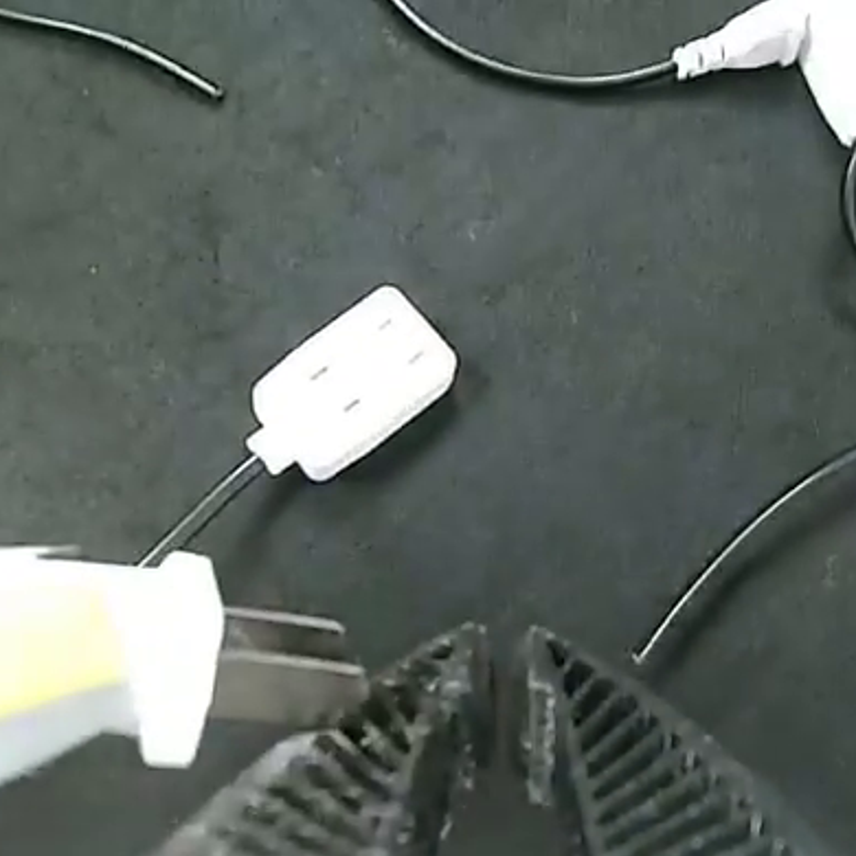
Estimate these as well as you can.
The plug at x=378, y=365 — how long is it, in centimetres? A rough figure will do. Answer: around 6 centimetres
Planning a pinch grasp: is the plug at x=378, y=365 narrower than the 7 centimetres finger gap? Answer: yes
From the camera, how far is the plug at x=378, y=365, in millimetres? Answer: I'd say 263 millimetres.
